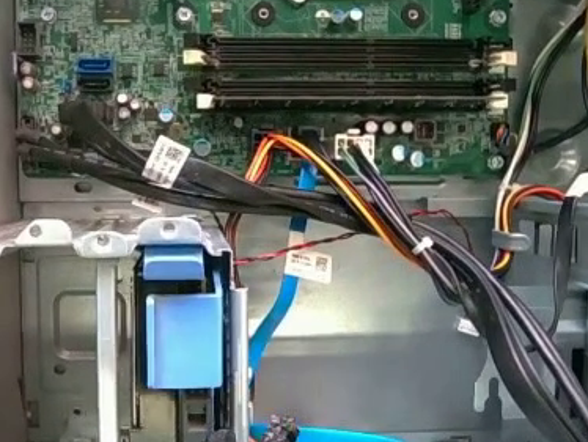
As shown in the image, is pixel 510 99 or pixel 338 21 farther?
pixel 510 99

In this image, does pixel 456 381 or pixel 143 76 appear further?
pixel 456 381

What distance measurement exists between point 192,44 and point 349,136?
0.084m

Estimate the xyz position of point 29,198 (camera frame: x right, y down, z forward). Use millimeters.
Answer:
(-132, -11, 298)

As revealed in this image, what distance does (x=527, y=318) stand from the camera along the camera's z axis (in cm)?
25.6

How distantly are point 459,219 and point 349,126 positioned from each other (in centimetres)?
7.9

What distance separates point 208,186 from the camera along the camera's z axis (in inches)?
9.53

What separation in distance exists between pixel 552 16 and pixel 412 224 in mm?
154

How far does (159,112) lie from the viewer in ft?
0.970

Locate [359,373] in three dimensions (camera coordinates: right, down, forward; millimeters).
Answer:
(35, 83, 348)

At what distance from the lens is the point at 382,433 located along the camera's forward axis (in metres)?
0.354

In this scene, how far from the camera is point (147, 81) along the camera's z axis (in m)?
0.297

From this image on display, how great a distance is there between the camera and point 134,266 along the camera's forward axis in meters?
0.172

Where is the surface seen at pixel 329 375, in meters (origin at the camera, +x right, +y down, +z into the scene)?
(0.018, 0.084, 0.345)

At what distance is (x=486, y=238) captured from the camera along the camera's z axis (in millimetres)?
340

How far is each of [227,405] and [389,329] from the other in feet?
0.588

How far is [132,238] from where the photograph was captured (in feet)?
0.543

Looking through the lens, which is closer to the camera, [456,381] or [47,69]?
[47,69]

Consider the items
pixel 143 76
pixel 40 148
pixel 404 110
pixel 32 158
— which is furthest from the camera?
pixel 404 110

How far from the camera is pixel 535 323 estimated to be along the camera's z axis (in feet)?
0.843

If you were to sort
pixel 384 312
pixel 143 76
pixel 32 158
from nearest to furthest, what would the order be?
pixel 32 158 < pixel 143 76 < pixel 384 312

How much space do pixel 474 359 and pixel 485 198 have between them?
0.089 m

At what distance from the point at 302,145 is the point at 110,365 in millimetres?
140
